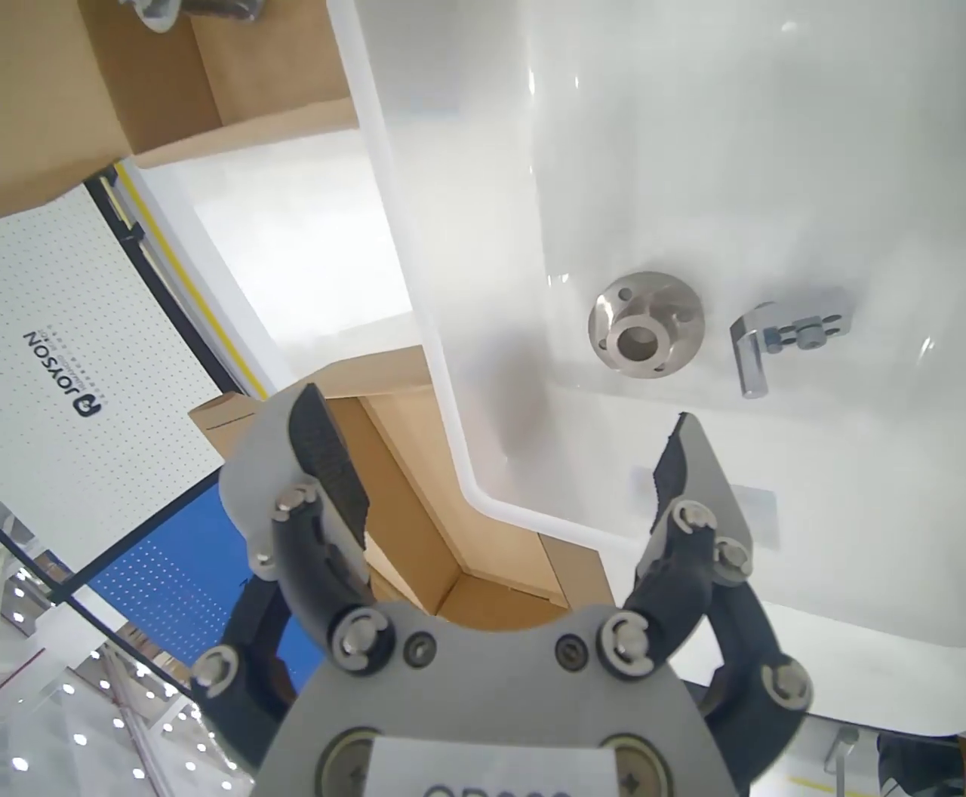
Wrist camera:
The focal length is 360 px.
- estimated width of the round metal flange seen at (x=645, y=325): 5.4 cm
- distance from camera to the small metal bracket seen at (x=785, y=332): 14.4 cm
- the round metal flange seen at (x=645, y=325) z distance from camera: 16.8 cm
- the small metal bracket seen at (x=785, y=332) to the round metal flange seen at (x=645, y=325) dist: 5.5 cm
